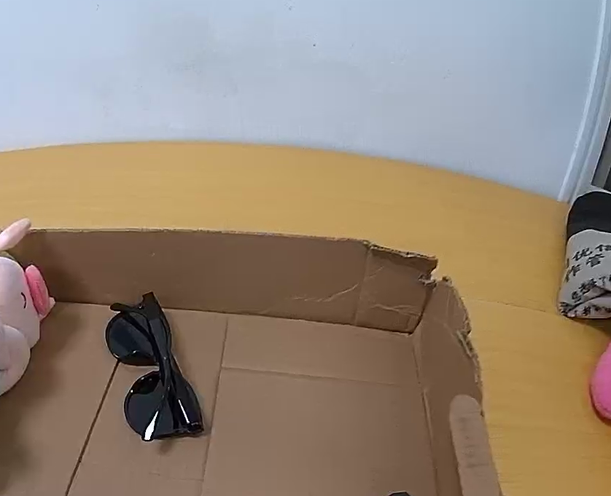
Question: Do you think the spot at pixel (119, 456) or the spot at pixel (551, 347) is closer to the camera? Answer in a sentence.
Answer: Pretty sure it's the spot at pixel (119, 456).

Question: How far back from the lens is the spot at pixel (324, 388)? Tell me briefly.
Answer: Around 34.7 centimetres.

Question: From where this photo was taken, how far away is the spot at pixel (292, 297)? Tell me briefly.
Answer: Estimated at 40.3 centimetres.

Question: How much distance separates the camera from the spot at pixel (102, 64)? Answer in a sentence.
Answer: The depth is 64.9 centimetres.

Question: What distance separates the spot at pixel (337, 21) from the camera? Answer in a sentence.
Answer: I'd say 64.8 centimetres.

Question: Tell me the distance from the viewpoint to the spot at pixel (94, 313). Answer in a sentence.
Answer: The camera is 38.0 centimetres from the spot at pixel (94, 313).

